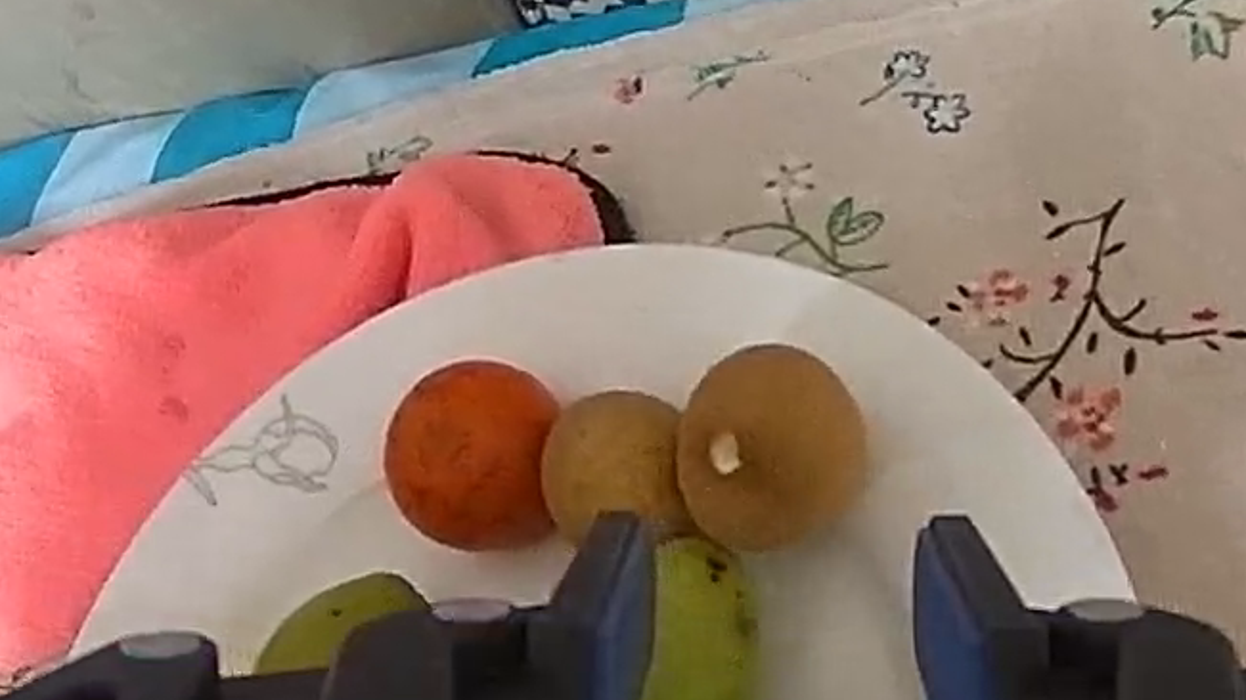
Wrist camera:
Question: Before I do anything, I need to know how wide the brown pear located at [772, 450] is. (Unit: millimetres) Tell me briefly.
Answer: Roughly 29 millimeters.

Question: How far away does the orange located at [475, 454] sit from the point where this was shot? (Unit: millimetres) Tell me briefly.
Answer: Its depth is about 230 millimeters.

